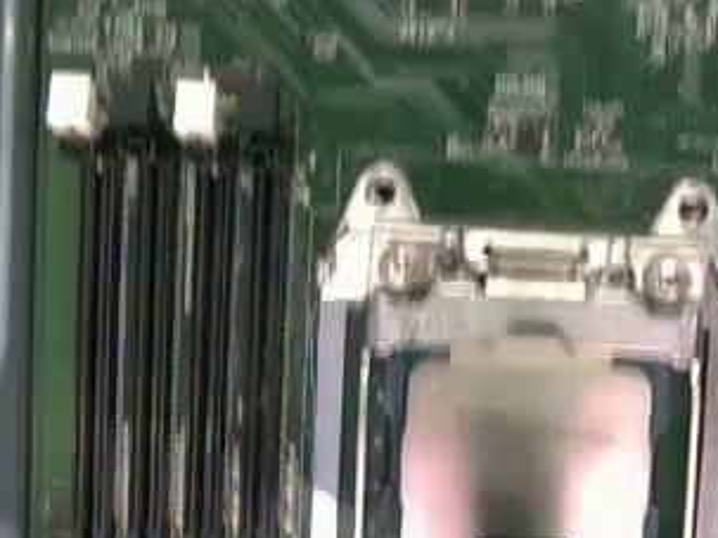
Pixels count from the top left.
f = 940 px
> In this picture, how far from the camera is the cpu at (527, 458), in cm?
Around 16.6 cm.
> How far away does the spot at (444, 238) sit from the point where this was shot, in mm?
Around 166 mm.
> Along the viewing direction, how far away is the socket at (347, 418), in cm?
Around 17.2 cm.
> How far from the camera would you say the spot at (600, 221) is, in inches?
Around 6.6 in.
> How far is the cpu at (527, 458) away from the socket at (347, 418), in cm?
Around 3.3 cm.
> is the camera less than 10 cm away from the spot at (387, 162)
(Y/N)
N.
